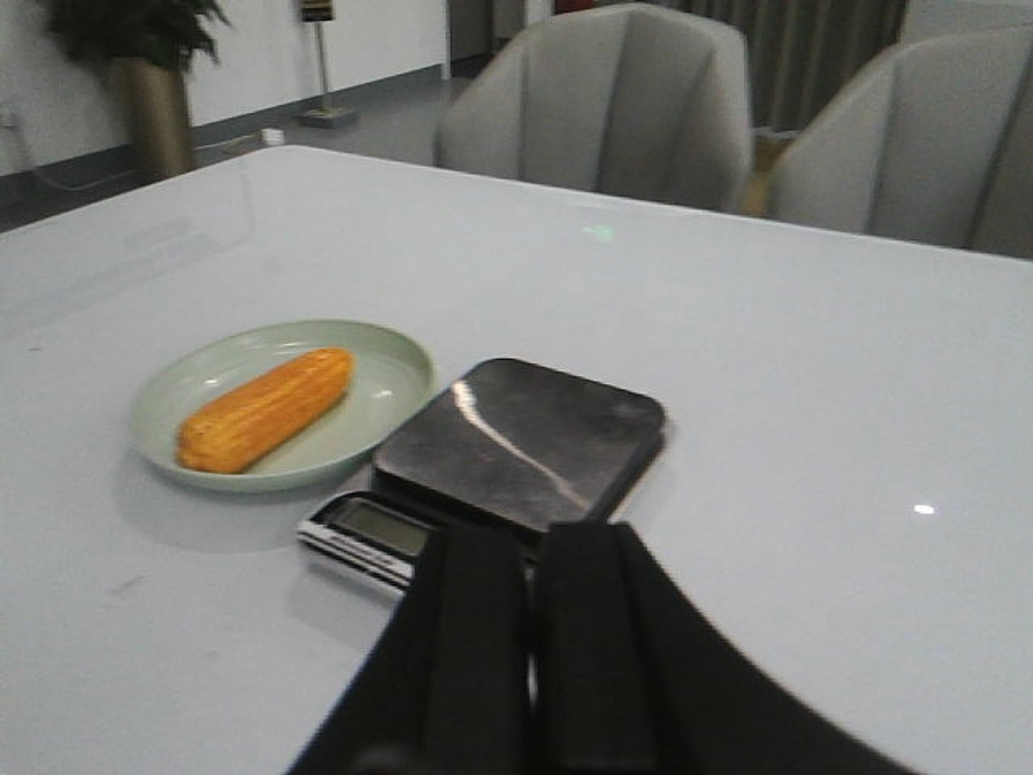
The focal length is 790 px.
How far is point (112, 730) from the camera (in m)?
0.349
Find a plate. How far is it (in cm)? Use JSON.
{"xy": [393, 378], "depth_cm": 57.8}
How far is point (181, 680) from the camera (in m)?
0.371
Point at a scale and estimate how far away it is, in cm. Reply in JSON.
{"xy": [525, 448], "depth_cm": 45.3}
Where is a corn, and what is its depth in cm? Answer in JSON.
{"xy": [249, 420], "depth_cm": 48.6}
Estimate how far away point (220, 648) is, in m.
0.386
